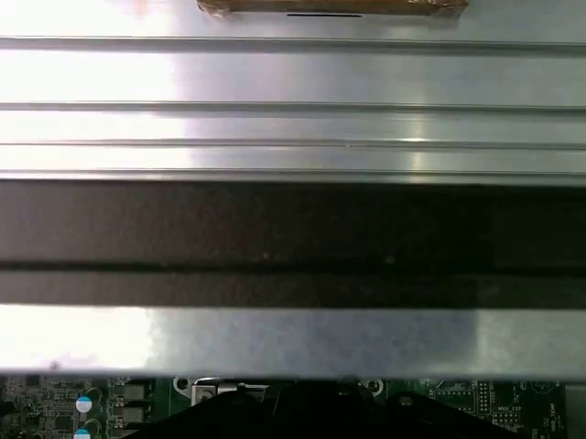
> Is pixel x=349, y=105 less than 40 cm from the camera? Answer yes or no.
yes
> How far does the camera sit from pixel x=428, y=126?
21.7 cm
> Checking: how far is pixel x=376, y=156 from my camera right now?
21.7 cm
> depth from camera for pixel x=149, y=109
21.5 cm
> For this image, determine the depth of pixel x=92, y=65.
21.4 cm
